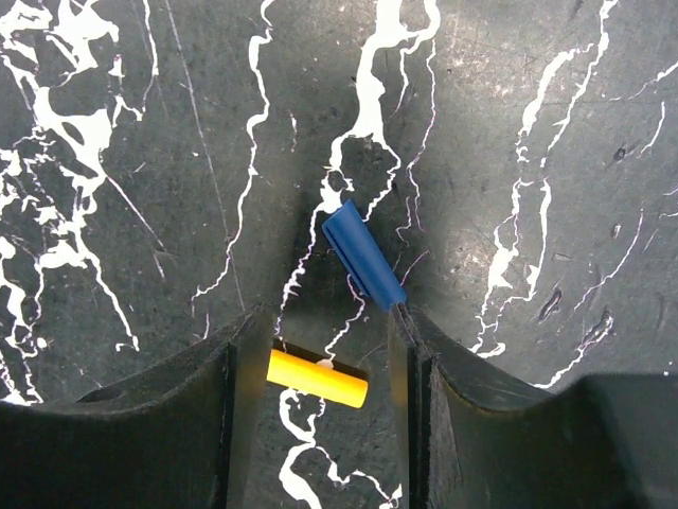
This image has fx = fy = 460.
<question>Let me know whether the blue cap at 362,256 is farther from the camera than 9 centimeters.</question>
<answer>Yes.</answer>
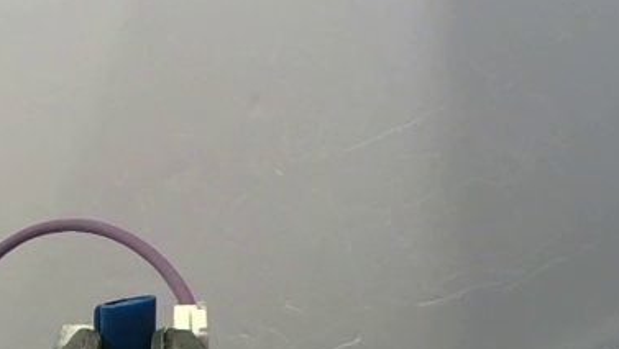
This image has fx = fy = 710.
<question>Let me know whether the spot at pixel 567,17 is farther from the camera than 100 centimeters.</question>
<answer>No.</answer>
